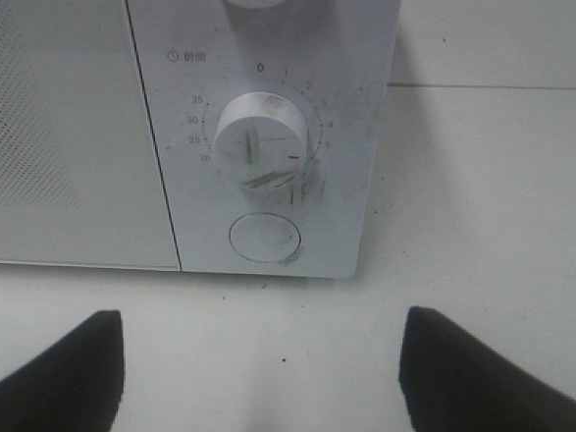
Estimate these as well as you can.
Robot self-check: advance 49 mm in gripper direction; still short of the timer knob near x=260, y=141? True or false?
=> True
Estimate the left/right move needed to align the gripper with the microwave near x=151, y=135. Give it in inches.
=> 1.7 in left
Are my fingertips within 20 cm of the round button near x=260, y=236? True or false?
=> True
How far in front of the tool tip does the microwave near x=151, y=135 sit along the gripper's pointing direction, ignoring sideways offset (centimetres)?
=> About 10.5 cm
